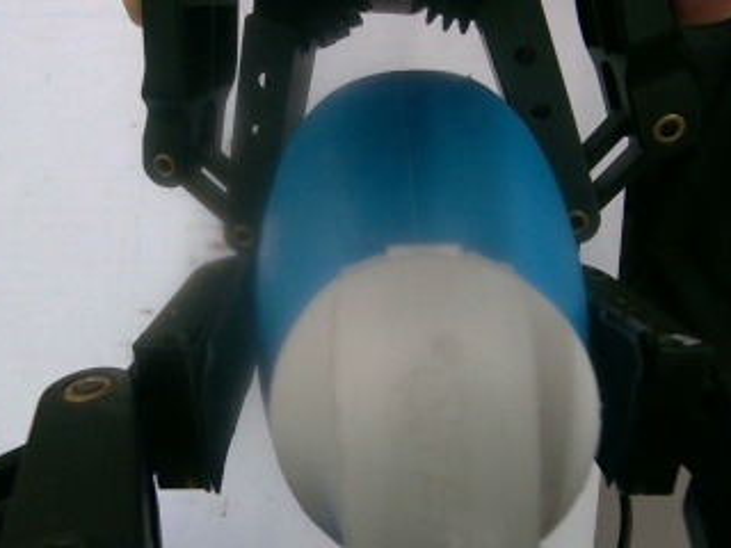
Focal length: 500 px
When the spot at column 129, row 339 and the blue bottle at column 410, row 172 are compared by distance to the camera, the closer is the blue bottle at column 410, row 172.
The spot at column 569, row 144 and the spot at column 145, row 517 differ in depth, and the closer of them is the spot at column 145, row 517.
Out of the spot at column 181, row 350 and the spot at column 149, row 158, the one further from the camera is the spot at column 149, row 158.
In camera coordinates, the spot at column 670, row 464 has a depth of 7.4 cm.
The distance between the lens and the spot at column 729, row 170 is 38.2 cm.
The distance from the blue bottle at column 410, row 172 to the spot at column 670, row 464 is 5.9 cm.
